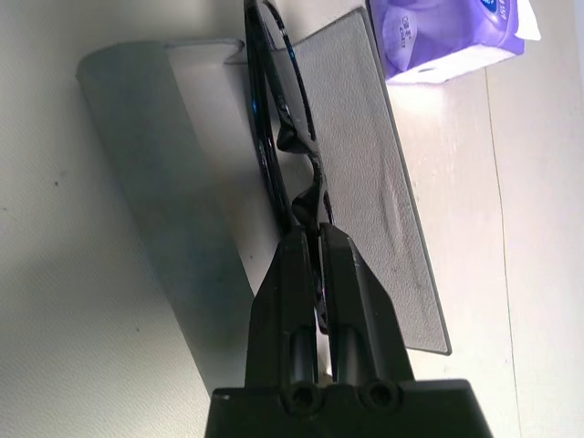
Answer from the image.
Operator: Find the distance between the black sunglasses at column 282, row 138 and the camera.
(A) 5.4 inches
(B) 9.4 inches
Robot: (A)
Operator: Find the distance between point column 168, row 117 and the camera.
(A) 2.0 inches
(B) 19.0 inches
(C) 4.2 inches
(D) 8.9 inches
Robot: (C)
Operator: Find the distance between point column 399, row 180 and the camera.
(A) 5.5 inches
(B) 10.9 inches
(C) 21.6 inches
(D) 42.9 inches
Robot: (A)
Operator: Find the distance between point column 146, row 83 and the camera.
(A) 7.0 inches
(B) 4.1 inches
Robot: (B)
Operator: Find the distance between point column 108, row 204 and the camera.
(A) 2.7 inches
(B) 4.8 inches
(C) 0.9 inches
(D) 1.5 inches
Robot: (B)
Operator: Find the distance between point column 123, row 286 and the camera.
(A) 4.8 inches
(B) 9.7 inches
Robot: (A)
